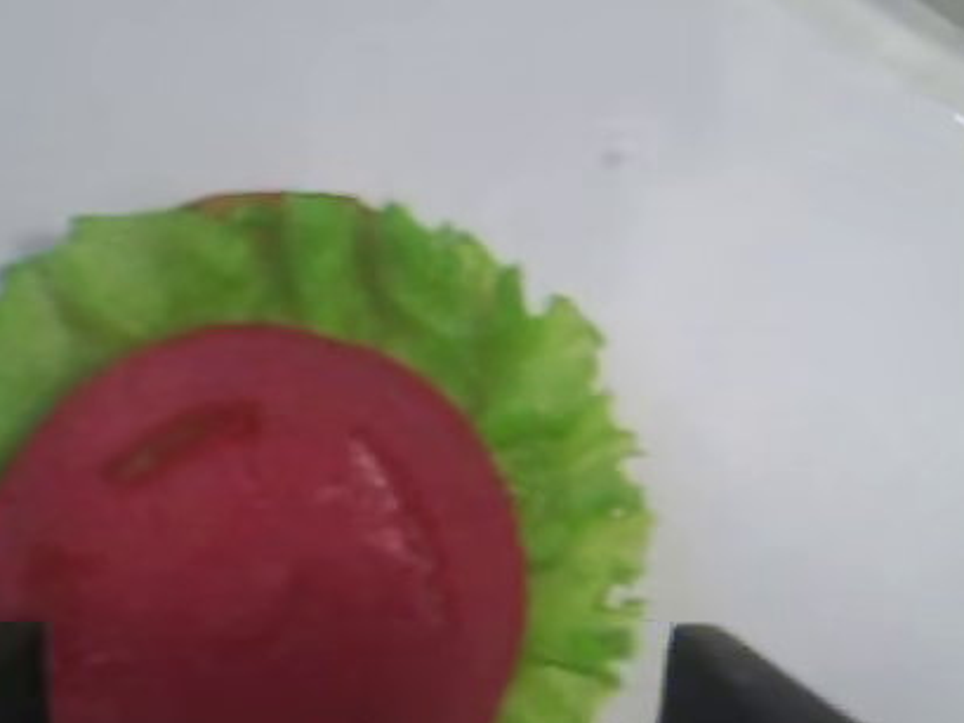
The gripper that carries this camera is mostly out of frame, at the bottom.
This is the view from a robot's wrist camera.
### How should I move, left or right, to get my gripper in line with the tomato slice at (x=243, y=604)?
left

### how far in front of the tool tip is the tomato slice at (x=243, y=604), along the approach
2.7cm

